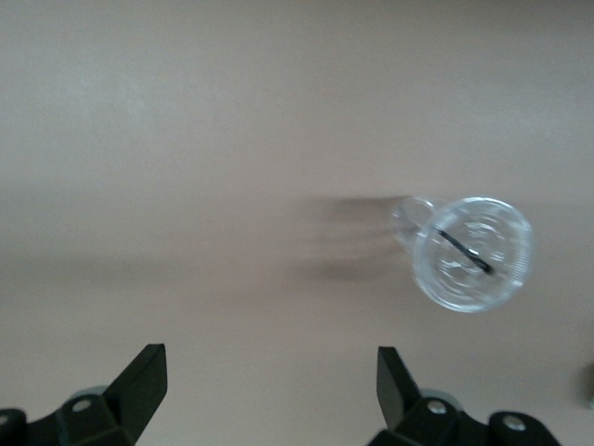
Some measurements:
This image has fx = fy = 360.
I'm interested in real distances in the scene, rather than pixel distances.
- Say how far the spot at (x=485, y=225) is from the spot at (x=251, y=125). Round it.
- Approximately 26 cm.
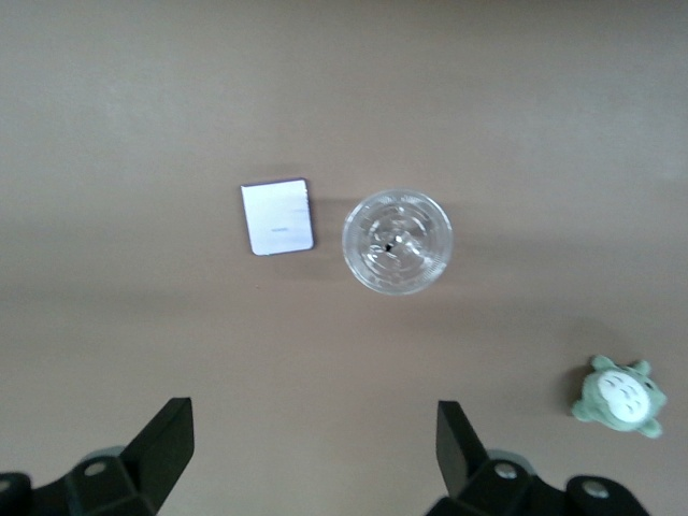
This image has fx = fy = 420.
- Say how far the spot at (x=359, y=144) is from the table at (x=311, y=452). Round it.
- Approximately 43 cm.
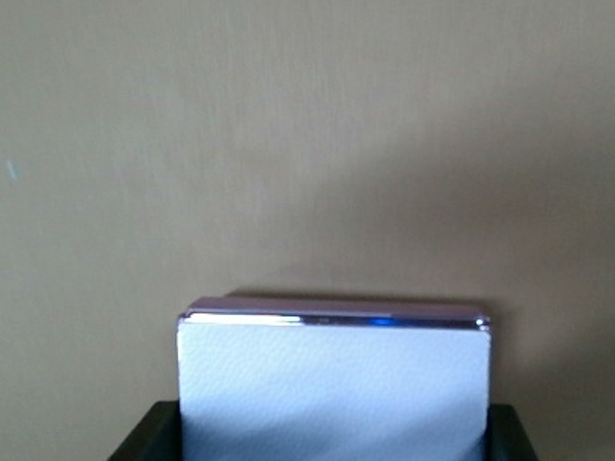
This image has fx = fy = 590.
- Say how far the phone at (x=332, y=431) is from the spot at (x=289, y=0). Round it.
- Approximately 11 cm.
